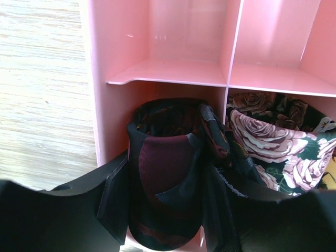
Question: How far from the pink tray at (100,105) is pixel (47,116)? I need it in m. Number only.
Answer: 0.143

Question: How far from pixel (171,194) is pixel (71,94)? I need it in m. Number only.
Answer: 0.142

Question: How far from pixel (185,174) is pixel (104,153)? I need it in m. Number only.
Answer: 0.044

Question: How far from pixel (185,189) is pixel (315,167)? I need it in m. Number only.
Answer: 0.063

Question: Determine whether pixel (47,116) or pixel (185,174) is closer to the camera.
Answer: pixel (185,174)

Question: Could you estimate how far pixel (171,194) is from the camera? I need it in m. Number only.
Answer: 0.106

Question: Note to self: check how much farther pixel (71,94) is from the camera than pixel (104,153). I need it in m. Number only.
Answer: 0.083

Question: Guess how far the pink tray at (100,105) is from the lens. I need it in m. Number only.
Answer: 0.097

